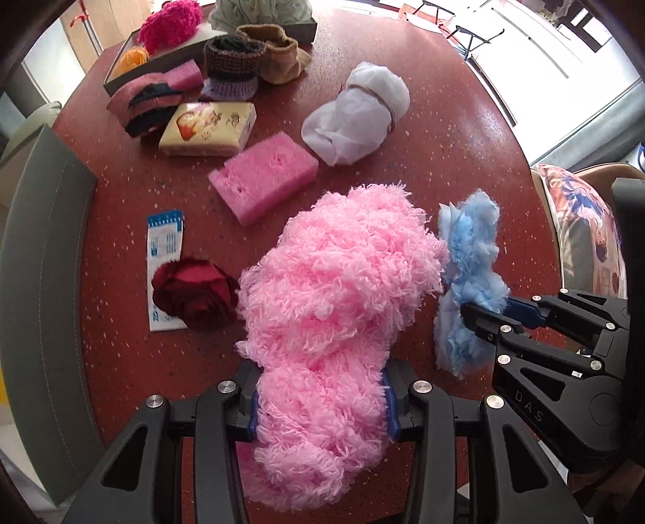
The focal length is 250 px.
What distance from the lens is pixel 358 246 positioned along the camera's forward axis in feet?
0.245

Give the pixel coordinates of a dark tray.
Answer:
[120,79]

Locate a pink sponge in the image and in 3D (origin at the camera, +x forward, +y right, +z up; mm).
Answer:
[264, 179], at (154, -40, 64)

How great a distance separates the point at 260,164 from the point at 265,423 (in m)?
0.155

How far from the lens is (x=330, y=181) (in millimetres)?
184

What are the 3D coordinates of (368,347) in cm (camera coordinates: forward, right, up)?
(7.7, 1.4, -2.3)

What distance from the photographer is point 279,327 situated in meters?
0.071

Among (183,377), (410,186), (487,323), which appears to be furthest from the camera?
(410,186)

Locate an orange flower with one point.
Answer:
[134, 56]

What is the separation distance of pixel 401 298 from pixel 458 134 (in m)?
0.259

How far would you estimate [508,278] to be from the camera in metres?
0.198

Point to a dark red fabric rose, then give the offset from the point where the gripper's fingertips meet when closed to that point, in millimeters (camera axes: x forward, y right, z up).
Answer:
(193,294), offset (-8, -72, 25)

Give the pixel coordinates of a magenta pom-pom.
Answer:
(167, 24)

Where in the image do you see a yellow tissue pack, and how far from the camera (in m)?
(210,129), 0.155 m

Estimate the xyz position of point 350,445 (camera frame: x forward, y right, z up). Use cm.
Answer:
(6.2, 0.8, -5.1)

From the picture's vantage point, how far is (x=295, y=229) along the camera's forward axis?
84mm

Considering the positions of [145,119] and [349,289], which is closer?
[349,289]

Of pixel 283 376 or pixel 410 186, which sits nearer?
pixel 283 376

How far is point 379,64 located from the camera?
0.749 ft

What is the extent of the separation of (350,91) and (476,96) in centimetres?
27.5

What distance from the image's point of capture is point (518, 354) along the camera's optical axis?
3.60 inches

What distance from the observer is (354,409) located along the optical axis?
66mm

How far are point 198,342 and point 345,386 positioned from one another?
12.2cm
